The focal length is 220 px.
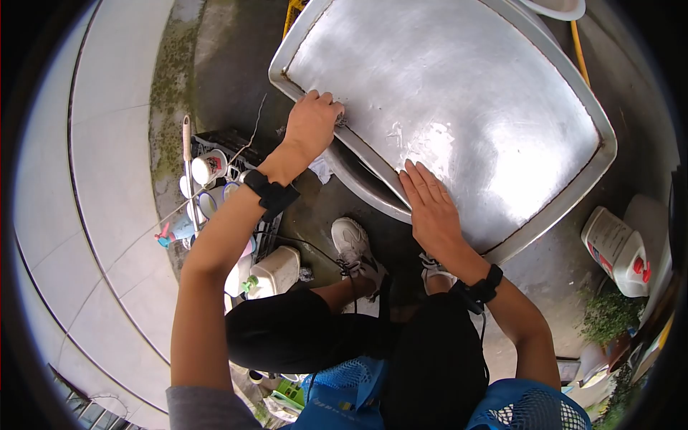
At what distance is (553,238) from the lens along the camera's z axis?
0.406 metres

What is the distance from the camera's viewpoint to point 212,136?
21.23 inches

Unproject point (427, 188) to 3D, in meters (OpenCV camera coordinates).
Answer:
(0.128, -0.056, 0.345)

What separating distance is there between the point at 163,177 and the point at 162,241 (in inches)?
8.63

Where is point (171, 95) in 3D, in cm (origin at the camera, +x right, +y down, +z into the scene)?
(-56.8, -40.3, 43.5)

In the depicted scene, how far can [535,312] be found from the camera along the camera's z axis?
0.702 feet

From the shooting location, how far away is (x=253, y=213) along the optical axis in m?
0.257

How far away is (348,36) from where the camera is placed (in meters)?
0.311

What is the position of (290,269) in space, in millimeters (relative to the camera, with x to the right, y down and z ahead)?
(-192, 155, 689)

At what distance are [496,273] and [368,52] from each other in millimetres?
435

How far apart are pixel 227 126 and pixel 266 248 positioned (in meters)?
0.457

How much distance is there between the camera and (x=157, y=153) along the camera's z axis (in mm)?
479

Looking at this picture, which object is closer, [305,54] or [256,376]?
[305,54]

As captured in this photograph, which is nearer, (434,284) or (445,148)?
(445,148)

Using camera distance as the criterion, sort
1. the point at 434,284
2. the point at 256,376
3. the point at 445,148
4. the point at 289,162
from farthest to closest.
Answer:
the point at 256,376 > the point at 434,284 > the point at 445,148 > the point at 289,162

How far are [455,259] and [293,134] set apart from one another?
0.982 ft

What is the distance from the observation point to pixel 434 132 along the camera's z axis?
333 mm

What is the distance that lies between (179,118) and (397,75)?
691mm

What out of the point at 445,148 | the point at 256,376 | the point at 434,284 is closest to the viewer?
the point at 445,148

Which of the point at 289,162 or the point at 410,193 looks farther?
the point at 410,193

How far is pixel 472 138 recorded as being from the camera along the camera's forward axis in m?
0.306

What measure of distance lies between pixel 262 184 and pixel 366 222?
395 millimetres

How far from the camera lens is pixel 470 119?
0.296 m
